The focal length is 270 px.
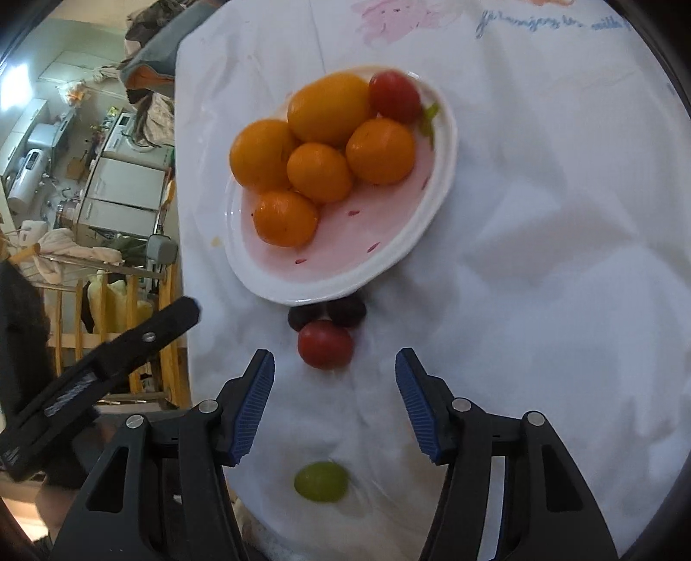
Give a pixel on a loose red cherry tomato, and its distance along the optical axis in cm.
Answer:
(325, 344), 15.2 cm

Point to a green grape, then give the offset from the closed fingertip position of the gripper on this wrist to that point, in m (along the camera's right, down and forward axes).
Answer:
(321, 481), offset (-0.009, 0.080, -0.001)

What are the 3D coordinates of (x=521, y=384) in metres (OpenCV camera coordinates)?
(0.086, 0.045, 0.095)

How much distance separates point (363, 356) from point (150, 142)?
2.950 feet

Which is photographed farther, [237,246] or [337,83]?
[237,246]

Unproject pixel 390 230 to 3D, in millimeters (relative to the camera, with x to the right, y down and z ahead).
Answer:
(31, -32, 146)

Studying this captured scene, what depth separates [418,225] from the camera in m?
0.121

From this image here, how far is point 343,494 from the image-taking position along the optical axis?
128 mm

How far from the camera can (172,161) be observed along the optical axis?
205.0 centimetres

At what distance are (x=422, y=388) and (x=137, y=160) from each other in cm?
284.5

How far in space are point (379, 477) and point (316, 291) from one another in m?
0.117

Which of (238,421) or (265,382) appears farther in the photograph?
(265,382)

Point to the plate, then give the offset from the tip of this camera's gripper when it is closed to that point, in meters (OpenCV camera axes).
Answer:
(441, 143), offset (0.056, -0.115, -0.008)

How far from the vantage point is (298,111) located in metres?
0.151

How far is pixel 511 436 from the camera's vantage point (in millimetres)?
61

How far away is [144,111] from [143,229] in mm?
1752

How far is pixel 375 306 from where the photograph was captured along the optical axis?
152 mm

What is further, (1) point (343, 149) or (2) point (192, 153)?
(2) point (192, 153)

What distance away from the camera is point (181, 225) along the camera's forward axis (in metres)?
0.342

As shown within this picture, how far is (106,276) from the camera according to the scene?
115.8cm
